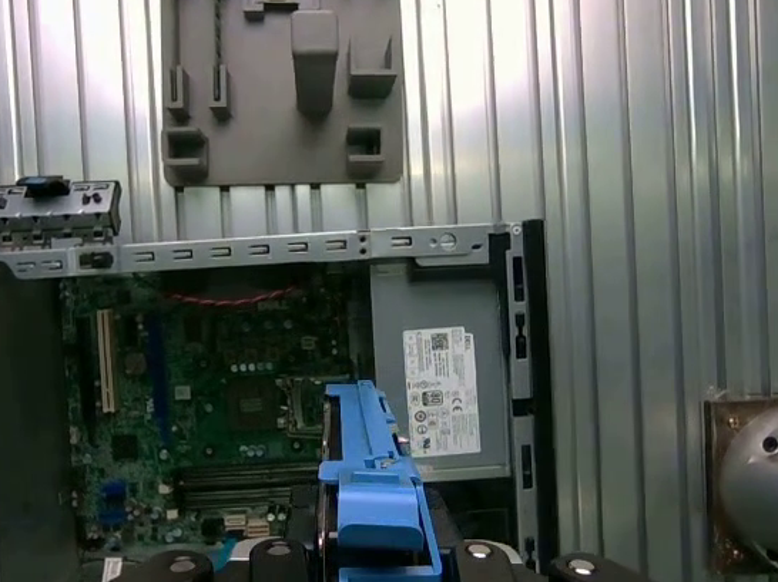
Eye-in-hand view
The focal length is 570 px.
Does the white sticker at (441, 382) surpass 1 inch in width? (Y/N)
Y.
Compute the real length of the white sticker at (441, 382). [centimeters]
About 7.7 centimeters.
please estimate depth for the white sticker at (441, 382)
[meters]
About 0.340 meters.
